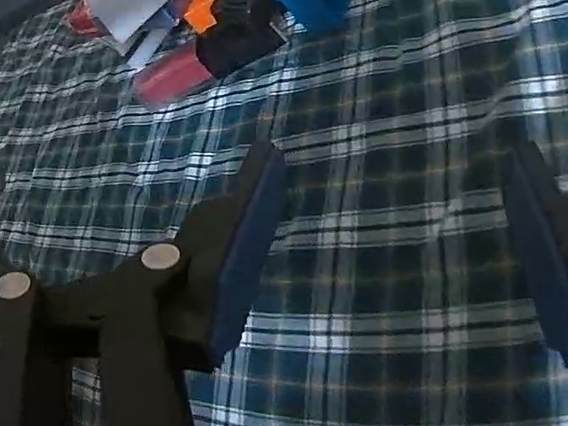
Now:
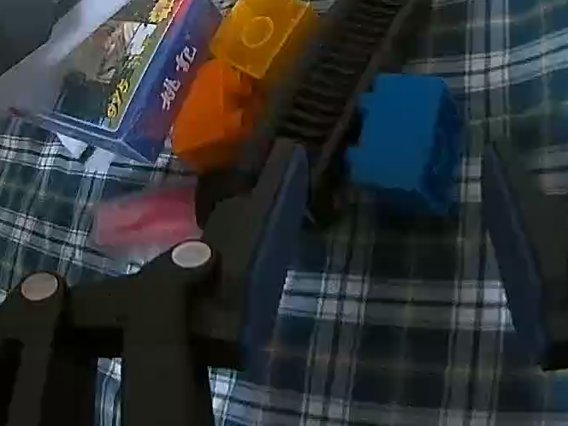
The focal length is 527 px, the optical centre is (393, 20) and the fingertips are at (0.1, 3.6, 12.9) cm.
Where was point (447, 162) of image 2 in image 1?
out of view
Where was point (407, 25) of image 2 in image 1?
out of view
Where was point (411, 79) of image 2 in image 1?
out of view
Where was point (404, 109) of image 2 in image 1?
out of view
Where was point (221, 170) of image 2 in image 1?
[214, 28]
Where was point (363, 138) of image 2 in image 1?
out of view
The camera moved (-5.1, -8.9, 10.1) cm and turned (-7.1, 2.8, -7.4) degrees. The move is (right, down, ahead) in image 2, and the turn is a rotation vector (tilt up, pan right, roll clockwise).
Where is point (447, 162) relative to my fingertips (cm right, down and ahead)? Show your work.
Same point in image 1: out of view, so can't triangulate
Depth ≈ 14.1 cm
Right of the camera = (x - centre x) × depth / focal length = (447 - 393) × 14.1 / 527 = 1.4 cm
Down from the camera = (y - centre y) × depth / focal length = (162 - 20) × 14.1 / 527 = 3.8 cm
From the fingertips = (right, down, depth) - fingertips = (1.4, 3.8, 14.1) - (0.1, 3.6, 12.9) = (1.3, 0.2, 1.2) cm
Between the fingers? maybe
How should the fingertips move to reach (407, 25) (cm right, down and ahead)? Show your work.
Same point in image 1: out of view, so can't triangulate
Depth ≈ 17.1 cm
Right of the camera = (x - centre x) × depth / focal length = (407 - 393) × 17.1 / 527 = 0.5 cm
Down from the camera = (y - centre y) × depth / focal length = (25 - 20) × 17.1 / 527 = 0.2 cm
From the fingertips = (right, down, depth) - fingertips = (0.5, 0.2, 17.1) - (0.1, 3.6, 12.9) = (0.4, -3.4, 4.2) cm
Between the fingers? no
